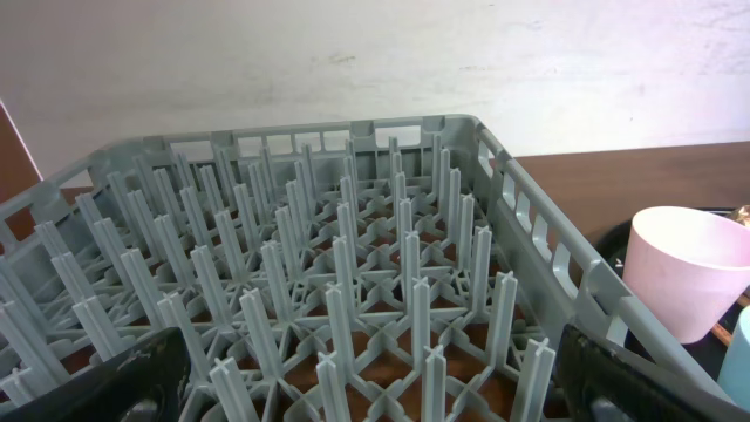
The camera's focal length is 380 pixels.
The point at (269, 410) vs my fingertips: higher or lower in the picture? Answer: The point at (269, 410) is lower in the picture.
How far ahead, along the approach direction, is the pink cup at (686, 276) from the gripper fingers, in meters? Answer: Along the tool axis, the pink cup at (686, 276) sits beyond the tool tip by 0.132 m.
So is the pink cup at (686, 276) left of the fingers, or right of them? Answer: In the photo, the pink cup at (686, 276) is found to the right of the gripper.
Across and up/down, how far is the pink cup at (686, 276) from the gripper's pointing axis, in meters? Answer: Aligning the claw with the pink cup at (686, 276) in the gripper's frame takes 0.203 m to the right and 0.073 m down.
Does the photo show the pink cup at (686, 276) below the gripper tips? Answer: No.
